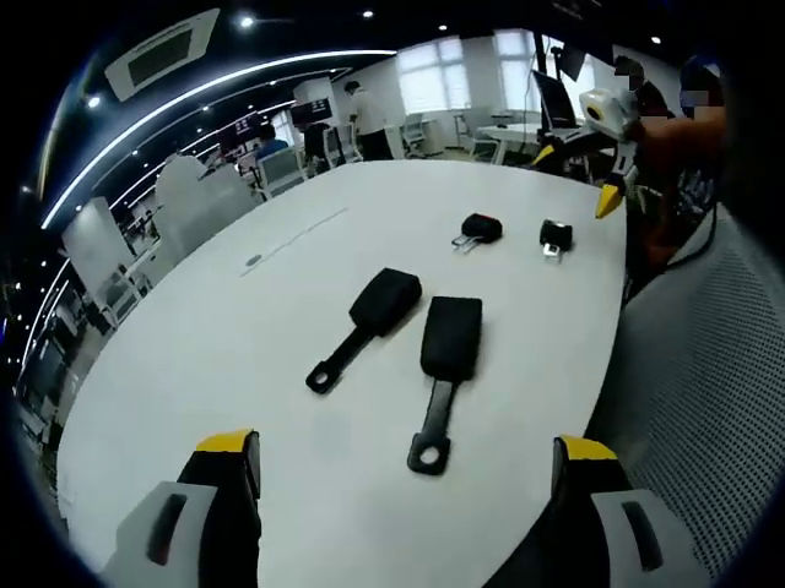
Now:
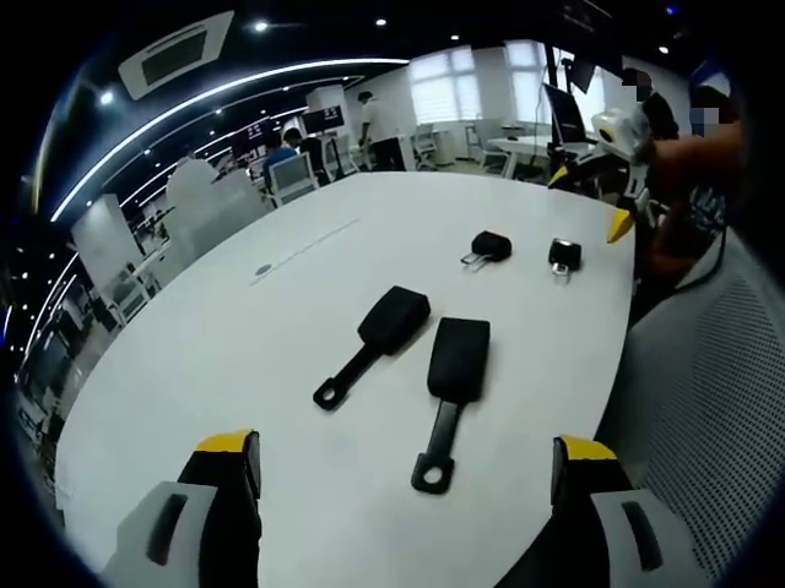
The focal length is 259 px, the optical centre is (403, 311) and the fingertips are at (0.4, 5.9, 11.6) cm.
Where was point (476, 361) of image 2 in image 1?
[468, 339]
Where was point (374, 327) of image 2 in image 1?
[366, 309]
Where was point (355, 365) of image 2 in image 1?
[347, 347]
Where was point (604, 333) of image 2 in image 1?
[596, 313]
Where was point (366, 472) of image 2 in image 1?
[360, 454]
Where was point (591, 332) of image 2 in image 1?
[584, 311]
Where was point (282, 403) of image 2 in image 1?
[276, 392]
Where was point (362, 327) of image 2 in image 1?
[353, 309]
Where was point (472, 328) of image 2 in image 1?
[464, 307]
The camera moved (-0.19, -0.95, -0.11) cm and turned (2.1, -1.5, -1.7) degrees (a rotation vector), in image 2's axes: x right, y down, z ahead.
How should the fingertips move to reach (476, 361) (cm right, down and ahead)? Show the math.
Match in image 1: (468, 339)
Lens distortion: too large to triangulate
Estimated depth ≈ 20.1 cm
Right of the camera ≈ 5.9 cm
Down from the camera ≈ 4.1 cm
Offset = (right, down, depth) − fingertips = (5.9, 4.1, 20.1) − (0.4, 5.9, 11.6) = (5.5, -1.8, 8.5) cm
Would closing now pinch that exact spot? no
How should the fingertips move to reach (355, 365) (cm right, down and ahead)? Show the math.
Match in image 1: (347, 347)
Lens distortion: small
Corrected for the turn = (347, 347) rotated by (-2.1, 1.5, 1.7) degrees = (353, 355)
Shift in y = 355 − 365 = -10 px
Pixels from centre = 355 − 311 = 44 px
Depth = (focal length × move down − pixels from centre × move ahead) ÷ shift = (259 × (-0.95) − 44 × (-0.11)) ÷ (-10) = (-246.05 − (-4.84)) ÷ (-10) = -241.21 ÷ (-10) = 24.1 cm
Right of the camera ≈ -4.6 cm
Down from the camera ≈ 5.2 cm
Offset = (right, down, depth) − fingertips = (-4.6, 5.2, 24.1) − (0.4, 5.9, 11.6) = (-5.0, -0.7, 12.5) cm
Would closing now pinch that exact spot? no
